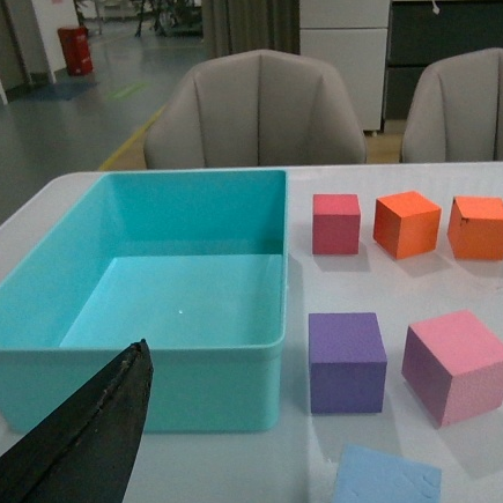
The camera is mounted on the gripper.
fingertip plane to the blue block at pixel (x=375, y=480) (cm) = 8.3
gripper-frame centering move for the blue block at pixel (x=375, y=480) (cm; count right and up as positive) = +4.4, -18.6
